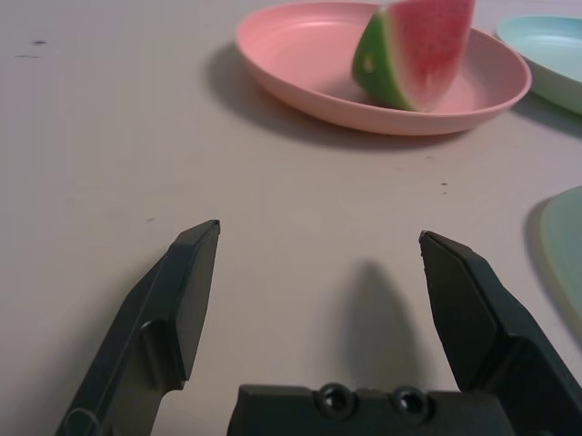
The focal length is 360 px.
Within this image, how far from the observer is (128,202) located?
0.169 m

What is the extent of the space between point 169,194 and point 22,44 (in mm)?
218

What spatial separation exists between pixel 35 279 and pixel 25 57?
0.211 m

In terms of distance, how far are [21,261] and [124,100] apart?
128mm

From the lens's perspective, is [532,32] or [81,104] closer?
[81,104]

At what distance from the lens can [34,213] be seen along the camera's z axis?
161 mm

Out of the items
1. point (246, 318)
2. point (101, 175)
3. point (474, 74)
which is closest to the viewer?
point (246, 318)

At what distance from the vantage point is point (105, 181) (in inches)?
7.00

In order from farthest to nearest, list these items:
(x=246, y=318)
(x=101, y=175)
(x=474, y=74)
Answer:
1. (x=474, y=74)
2. (x=101, y=175)
3. (x=246, y=318)

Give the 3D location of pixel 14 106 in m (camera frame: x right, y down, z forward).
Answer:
(-0.168, -0.069, 0.217)

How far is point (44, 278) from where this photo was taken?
0.138 metres

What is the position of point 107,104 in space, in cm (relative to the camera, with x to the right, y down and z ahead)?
(-11.6, -7.4, 22.7)

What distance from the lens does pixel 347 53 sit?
0.279 metres

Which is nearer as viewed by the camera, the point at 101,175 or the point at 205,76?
the point at 101,175

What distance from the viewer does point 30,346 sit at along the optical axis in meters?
0.119

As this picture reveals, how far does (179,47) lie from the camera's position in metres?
0.288

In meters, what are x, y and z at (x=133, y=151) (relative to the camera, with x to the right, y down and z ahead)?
(-0.086, -0.037, 0.195)

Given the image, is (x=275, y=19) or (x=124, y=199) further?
(x=275, y=19)

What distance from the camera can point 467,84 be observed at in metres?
0.252

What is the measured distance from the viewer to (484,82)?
0.246 meters

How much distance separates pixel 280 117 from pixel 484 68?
0.493 ft

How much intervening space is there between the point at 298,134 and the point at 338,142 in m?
0.024

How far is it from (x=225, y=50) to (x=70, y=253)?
0.210 m
